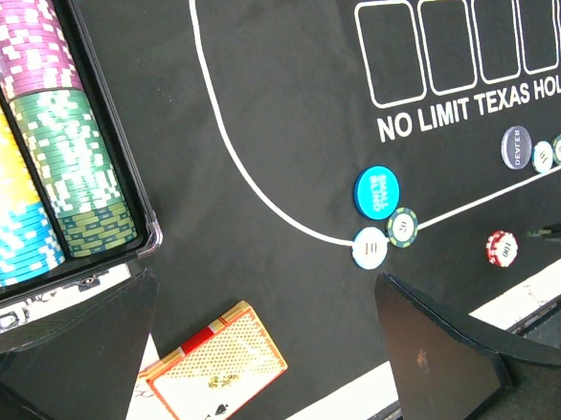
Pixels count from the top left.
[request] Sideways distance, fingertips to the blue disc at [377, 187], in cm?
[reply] Right: 9.7 cm.
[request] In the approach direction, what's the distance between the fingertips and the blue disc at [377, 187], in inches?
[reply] Roughly 7.1 in.
